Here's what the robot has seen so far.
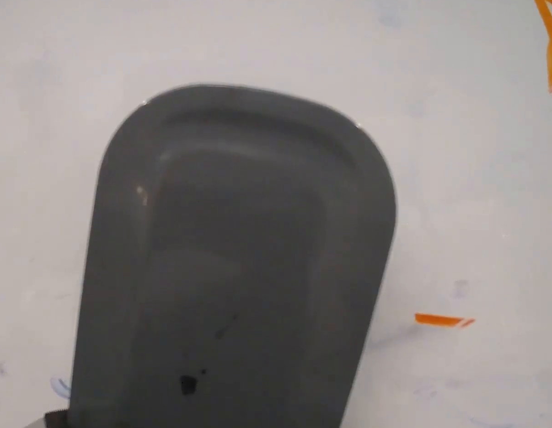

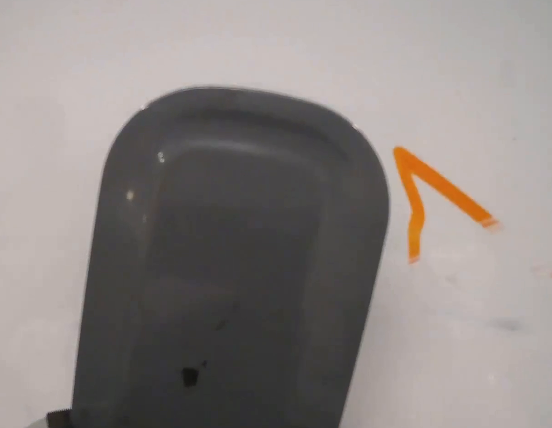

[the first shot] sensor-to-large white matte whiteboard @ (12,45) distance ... 10.7 centimetres
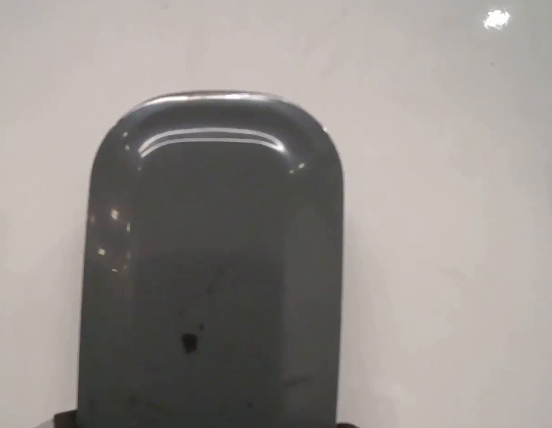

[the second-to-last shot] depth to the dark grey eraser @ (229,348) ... 9.3 centimetres
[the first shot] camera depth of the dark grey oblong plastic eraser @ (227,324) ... 9.2 centimetres
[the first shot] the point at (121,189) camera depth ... 9.2 centimetres
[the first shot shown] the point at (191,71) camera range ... 10.6 centimetres
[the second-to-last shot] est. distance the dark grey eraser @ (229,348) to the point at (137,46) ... 7.6 centimetres
